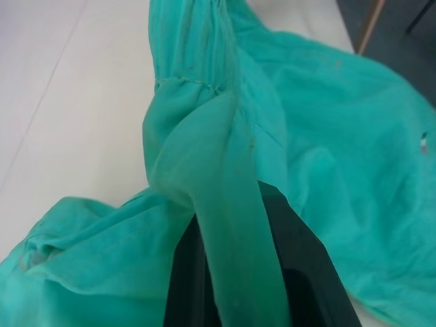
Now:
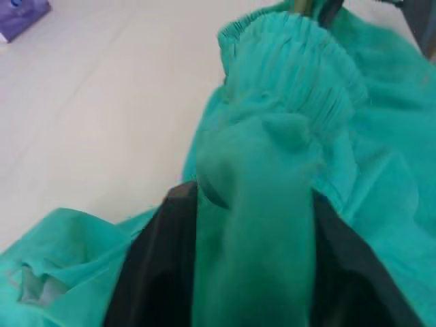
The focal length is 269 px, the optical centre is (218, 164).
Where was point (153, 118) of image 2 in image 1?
[125, 115]
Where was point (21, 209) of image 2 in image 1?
[30, 209]
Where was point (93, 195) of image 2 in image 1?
[88, 188]
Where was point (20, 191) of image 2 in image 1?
[24, 195]
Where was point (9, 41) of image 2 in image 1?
out of view
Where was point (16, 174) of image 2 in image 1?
[16, 181]
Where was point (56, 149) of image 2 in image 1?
[46, 155]
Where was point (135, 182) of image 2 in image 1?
[121, 173]
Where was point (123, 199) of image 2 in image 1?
[114, 188]
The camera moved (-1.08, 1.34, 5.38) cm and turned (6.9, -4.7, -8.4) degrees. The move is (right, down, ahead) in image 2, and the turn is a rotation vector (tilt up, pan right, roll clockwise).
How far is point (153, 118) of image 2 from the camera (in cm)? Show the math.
Match in image 1: (125, 115)
Lens distortion: small
With the camera's turn undone = (125, 115) rotated by (-6.9, 4.7, 8.4) degrees = (156, 138)
Parallax in y = 138 − 118 = 20 px
Pixels from centre = 138 − 164 = -26 px
Depth = (focal length × move down − pixels from centre × move ahead) ÷ parallax = (269 × 1.34 − (-26) × 5.38) ÷ 20 = (360.46 − (-139.88)) ÷ 20 = 500.34 ÷ 20 = 25.0 cm
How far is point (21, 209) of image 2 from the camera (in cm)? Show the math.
Match in image 1: (30, 209)
Lens distortion: small
With the camera's turn undone = (30, 209) rotated by (-6.9, 4.7, 8.4) degrees = (51, 214)
Parallax in x = 51 − 21 = 30 px
Pixels from centre = 51 − 218 = -167 px
Depth = (focal length × move right − pixels from centre × move ahead) ÷ parallax = (269 × (-1.08) − (-167) × 5.38) ÷ 30 = (-290.52 − (-898.46)) ÷ 30 = 607.94 ÷ 30 = 20.3 cm
